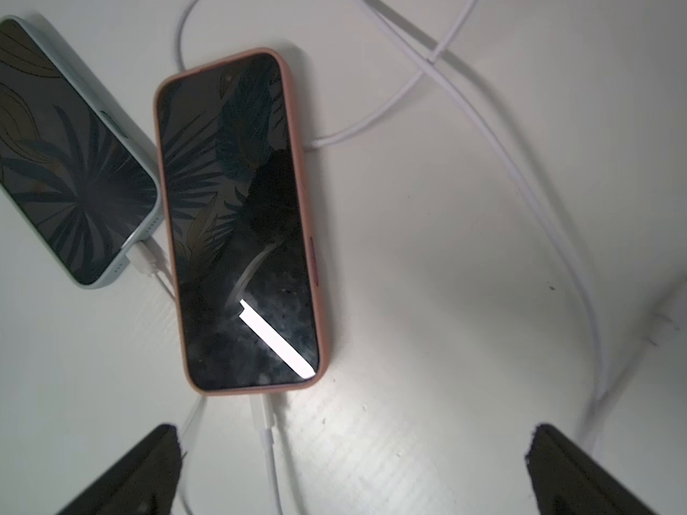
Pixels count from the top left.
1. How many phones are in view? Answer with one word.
Two
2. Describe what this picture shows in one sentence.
Two phones with dark screens lie on a white surface among white cables, with the dark tips of a gripper at the bottom edge.
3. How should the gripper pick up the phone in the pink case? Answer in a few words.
Unplug it, then grip its sides gently
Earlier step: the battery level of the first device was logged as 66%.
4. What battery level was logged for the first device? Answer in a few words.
66%
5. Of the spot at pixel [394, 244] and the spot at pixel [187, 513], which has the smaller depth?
the spot at pixel [394, 244]
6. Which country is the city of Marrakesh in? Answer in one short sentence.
Marrakesh is in Morocco.
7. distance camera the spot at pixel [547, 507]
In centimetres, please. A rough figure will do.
9 cm
